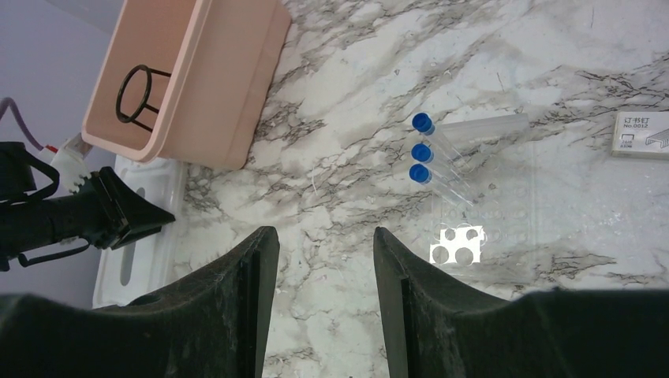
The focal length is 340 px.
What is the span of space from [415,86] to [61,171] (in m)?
0.461

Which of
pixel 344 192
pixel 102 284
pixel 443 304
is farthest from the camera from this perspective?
pixel 102 284

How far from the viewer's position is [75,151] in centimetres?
46.0

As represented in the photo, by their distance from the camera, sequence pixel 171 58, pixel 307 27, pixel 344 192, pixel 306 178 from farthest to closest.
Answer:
pixel 171 58 > pixel 307 27 > pixel 306 178 > pixel 344 192

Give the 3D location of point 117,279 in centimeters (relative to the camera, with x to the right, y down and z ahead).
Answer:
(-38.7, 15.5, 59.7)

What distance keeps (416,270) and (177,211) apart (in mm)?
546

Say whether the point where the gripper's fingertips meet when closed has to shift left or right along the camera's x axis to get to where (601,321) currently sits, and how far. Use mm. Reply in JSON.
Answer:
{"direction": "right", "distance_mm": 30}

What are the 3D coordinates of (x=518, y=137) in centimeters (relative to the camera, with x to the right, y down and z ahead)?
(15.9, -4.7, 29.8)

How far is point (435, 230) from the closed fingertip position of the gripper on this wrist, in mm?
200

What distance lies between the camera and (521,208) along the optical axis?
286 millimetres

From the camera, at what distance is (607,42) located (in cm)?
27.5

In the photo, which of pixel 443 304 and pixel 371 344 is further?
pixel 371 344

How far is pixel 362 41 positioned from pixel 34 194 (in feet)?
1.433

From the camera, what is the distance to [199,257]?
1.655 feet

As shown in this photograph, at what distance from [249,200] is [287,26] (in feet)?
0.839

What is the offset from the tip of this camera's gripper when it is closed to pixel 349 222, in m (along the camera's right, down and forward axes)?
(0.019, 0.015, 0.227)

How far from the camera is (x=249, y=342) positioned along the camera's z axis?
101 millimetres

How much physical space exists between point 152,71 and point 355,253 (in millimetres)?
370

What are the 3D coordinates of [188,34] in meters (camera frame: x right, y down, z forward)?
(-0.157, -0.167, 0.360)

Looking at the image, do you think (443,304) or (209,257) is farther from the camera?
(209,257)

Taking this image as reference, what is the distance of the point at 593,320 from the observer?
0.032 meters

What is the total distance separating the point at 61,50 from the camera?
71.3 centimetres

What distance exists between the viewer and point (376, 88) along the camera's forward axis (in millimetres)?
390

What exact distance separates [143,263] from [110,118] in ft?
0.774

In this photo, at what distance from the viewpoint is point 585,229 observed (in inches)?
10.21

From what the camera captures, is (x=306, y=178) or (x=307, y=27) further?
(x=307, y=27)

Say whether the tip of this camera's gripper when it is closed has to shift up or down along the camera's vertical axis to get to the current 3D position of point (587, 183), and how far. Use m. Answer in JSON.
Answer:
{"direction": "up", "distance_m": 0.025}
